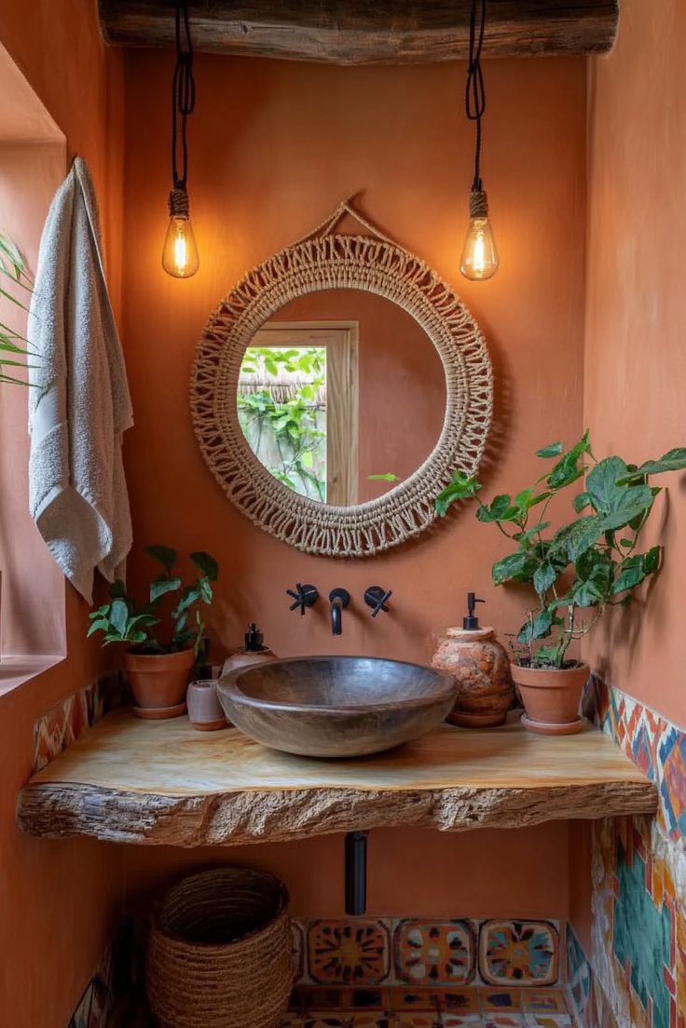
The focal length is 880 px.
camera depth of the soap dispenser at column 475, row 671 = 1.4m.
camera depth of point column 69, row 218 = 1.3m.
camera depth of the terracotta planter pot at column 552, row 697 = 1.3m.
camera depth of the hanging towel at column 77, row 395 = 1.3m.
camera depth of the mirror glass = 1.5m.
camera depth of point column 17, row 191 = 1.3m.
